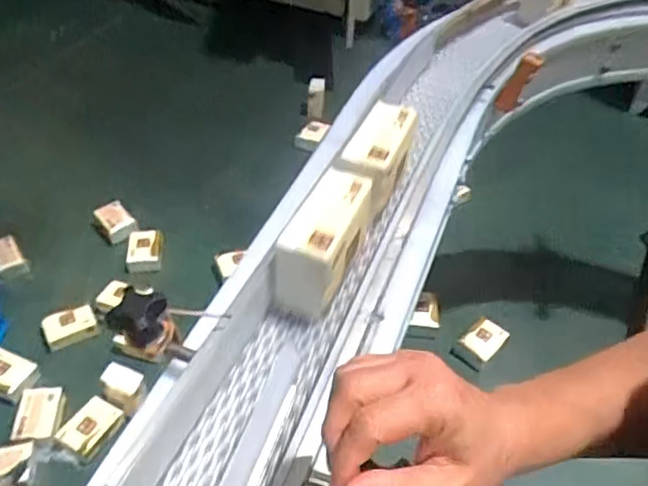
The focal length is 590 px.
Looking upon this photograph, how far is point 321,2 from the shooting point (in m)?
2.25

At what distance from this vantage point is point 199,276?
6.058 feet

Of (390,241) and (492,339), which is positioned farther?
(492,339)

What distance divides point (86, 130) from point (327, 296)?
1.61m

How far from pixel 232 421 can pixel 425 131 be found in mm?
505

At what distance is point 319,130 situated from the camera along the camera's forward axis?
2.07 meters

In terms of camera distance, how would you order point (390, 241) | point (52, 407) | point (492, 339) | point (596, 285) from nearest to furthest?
point (390, 241) < point (52, 407) < point (492, 339) < point (596, 285)

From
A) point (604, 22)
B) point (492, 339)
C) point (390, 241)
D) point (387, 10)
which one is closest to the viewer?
point (390, 241)

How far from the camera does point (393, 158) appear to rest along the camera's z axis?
610mm

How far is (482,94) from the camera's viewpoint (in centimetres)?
84.0

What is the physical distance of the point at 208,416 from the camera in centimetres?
49.2

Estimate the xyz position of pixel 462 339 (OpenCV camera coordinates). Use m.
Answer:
(0.372, 0.258, 1.585)

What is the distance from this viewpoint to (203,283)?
73.11 inches

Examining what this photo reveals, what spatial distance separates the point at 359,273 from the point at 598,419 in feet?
1.01

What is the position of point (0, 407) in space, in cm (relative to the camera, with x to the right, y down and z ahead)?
(-71.6, 36.3, 130.7)

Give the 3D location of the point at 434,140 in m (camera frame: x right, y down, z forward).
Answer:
(0.144, -0.133, 0.770)

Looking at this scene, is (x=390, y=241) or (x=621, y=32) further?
(x=621, y=32)

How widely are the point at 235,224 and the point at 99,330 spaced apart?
712mm

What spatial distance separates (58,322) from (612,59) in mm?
1355

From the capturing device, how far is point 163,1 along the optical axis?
2411 mm

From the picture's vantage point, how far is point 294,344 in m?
0.53

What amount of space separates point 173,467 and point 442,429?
258 mm

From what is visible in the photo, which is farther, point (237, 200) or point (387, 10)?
point (387, 10)
